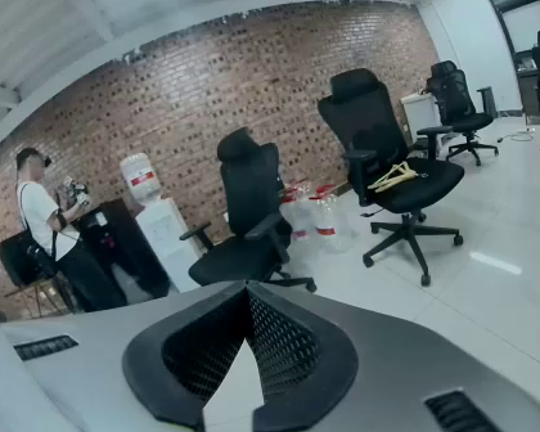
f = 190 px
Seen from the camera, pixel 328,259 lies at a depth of 2.07 m.
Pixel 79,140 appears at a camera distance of 1.84 m.
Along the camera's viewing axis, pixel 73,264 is 1.32 m out.
